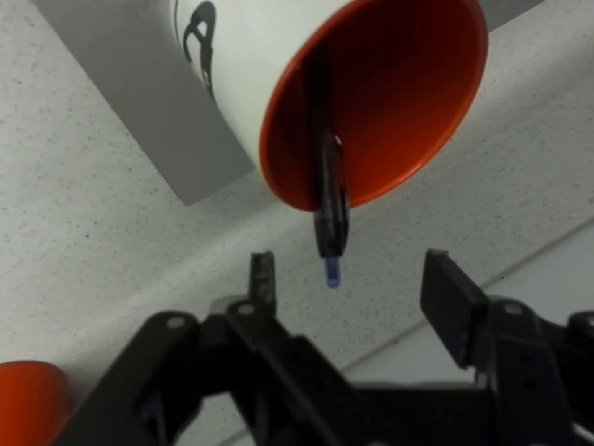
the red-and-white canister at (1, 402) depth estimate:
30.0 centimetres.
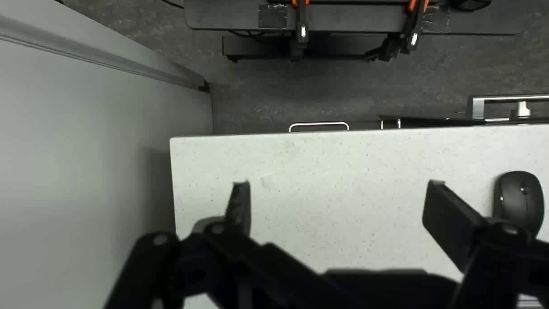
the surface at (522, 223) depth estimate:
46.7 centimetres.
